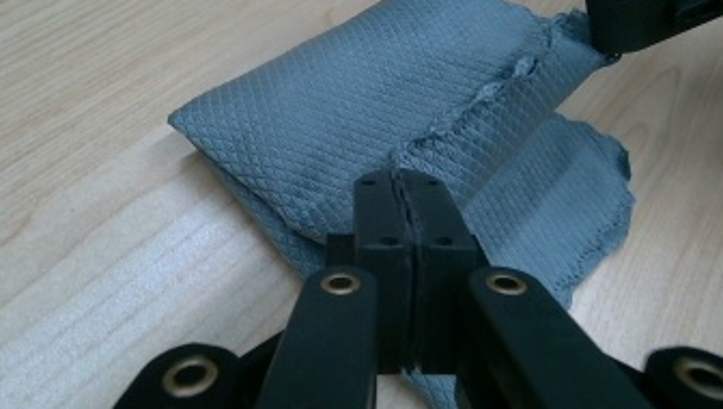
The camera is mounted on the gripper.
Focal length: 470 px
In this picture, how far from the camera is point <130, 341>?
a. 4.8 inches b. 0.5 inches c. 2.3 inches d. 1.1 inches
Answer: a
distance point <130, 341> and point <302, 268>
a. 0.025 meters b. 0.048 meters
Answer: b
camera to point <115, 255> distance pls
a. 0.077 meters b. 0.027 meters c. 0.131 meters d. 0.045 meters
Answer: c
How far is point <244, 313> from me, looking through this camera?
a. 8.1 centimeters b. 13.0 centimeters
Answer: b
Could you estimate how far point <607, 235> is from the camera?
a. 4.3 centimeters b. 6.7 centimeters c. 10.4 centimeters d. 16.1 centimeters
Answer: d
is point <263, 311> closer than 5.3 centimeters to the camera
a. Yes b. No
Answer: b
